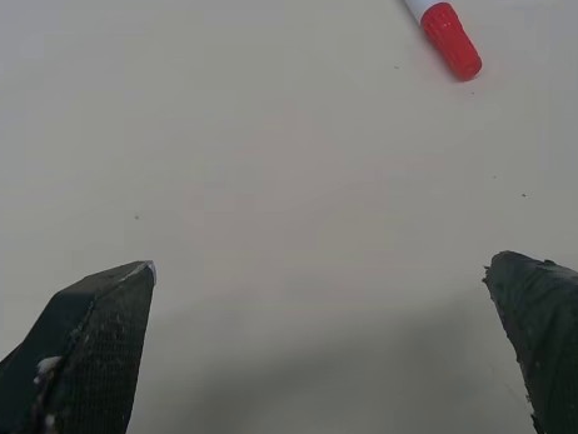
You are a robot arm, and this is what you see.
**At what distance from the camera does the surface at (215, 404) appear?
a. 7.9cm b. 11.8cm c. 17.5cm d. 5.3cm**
b. 11.8cm

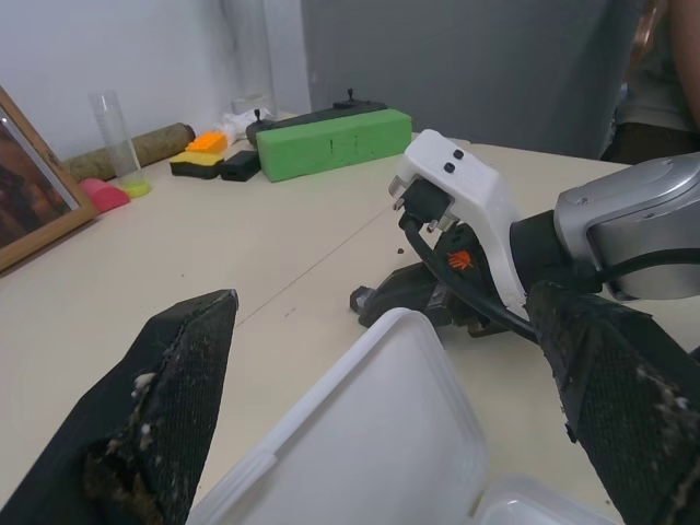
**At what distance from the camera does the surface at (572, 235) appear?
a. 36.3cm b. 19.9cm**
b. 19.9cm

